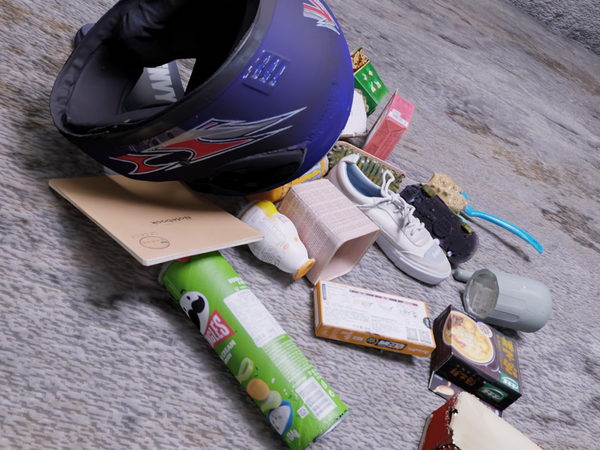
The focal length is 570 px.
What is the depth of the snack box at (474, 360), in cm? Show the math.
Endpoints: (448, 306), (501, 415)
Actual span ~ 16.2 cm
Span in pixels = sqrt((501 - 448)**2 + (415 - 306)**2) = 121 px
Depth = focal length * actual span / span in pixels = 570 * 16.2 / 121 = 76.3 cm
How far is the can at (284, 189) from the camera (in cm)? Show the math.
Endpoints: (250, 201), (328, 160)
Actual span ~ 12.7 cm
Span in pixels = sqrt((328 - 250)**2 + (201 - 160)**2) = 88 px
Depth = focal length * actual span / span in pixels = 570 * 12.7 / 88 = 82.3 cm
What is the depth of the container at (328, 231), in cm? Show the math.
Endpoints: (307, 182), (346, 274)
Actual span ~ 13.3 cm
Span in pixels = sqrt((346 - 307)**2 + (274 - 182)**2) = 100 px
Depth = focal length * actual span / span in pixels = 570 * 13.3 / 100 = 75.8 cm
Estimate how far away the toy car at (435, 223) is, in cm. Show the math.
Endpoints: (412, 184), (469, 259)
Actual span ~ 15.4 cm
Span in pixels = sqrt((469 - 412)**2 + (259 - 184)**2) = 94 px
Depth = focal length * actual span / span in pixels = 570 * 15.4 / 94 = 93.4 cm
